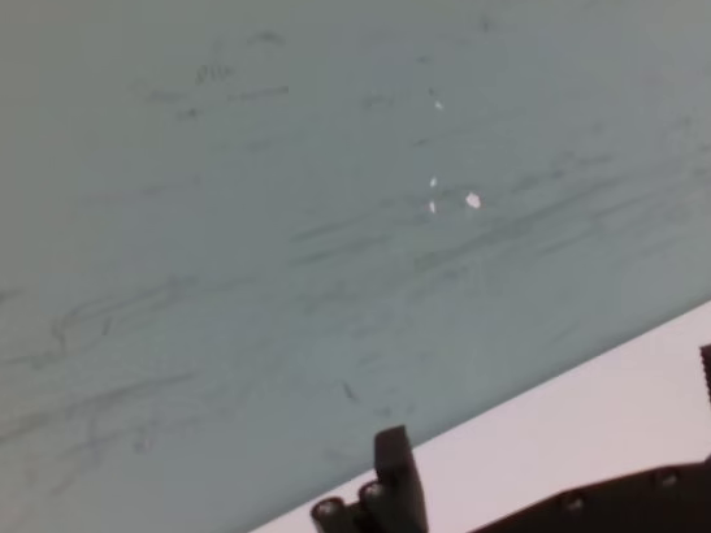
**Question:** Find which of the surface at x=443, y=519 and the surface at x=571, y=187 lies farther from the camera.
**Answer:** The surface at x=571, y=187 is further away.

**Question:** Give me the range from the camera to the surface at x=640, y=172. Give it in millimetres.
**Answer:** Maybe 483 mm.

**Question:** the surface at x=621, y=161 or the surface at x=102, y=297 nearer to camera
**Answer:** The surface at x=102, y=297 sits closer.

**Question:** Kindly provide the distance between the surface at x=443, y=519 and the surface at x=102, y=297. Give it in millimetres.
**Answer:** Looks like 194 mm.

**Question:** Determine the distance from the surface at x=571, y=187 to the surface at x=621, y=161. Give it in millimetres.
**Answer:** It comes to 40 mm.

